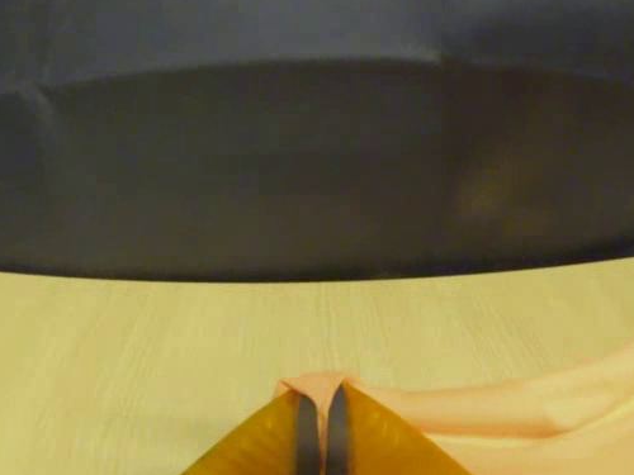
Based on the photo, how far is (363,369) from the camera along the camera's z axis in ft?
0.849

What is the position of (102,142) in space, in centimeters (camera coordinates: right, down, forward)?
(-17.2, -8.4, 28.3)

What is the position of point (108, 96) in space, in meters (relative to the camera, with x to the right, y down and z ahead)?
(-0.161, -0.120, 0.264)

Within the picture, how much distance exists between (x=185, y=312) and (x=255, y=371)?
0.087 meters

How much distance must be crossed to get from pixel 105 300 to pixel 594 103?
46.3cm

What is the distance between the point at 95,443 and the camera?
18.9cm

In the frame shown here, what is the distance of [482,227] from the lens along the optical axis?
33.4cm

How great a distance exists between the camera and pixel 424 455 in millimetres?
97

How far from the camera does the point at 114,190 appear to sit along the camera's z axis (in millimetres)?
305

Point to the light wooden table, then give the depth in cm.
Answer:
(79, 346), 26.0 cm

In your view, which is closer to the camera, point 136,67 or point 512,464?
point 512,464

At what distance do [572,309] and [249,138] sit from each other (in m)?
0.312

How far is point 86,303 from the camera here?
0.304 metres

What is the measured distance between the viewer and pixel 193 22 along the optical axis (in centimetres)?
24.0

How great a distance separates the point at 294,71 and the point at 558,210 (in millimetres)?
271

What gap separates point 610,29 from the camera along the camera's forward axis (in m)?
0.237

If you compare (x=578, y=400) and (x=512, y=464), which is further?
(x=578, y=400)

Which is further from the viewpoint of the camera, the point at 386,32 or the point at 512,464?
the point at 386,32
